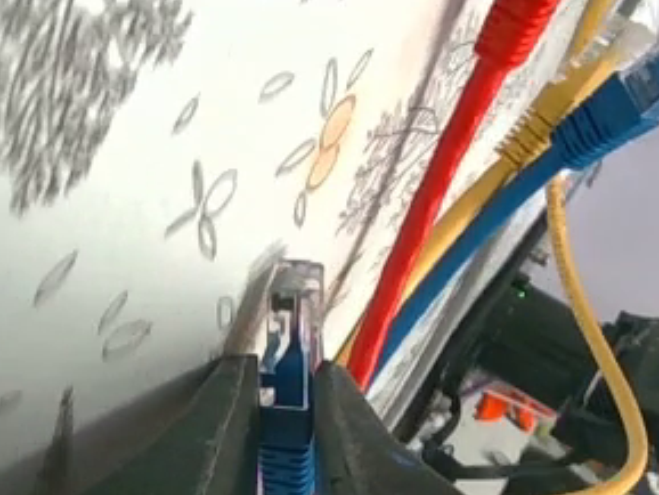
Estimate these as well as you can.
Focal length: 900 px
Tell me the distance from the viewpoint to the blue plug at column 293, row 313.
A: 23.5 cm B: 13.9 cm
B: 13.9 cm
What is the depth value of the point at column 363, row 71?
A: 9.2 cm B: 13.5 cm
B: 13.5 cm
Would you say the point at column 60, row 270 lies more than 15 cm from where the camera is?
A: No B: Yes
A: No
